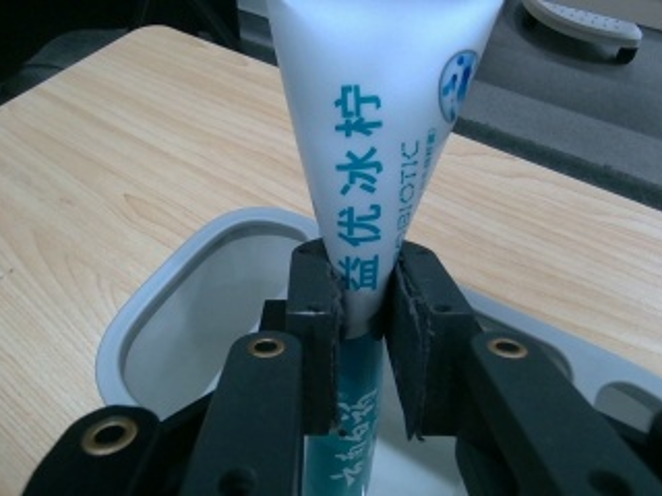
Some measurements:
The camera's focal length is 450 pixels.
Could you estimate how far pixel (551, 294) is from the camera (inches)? 10.4 inches
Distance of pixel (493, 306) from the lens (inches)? 4.4 inches
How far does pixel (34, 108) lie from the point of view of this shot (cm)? 35.7 centimeters
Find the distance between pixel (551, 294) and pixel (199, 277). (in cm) 20.8 centimeters
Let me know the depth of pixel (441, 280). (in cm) 8.6 centimeters
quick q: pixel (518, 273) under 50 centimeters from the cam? yep
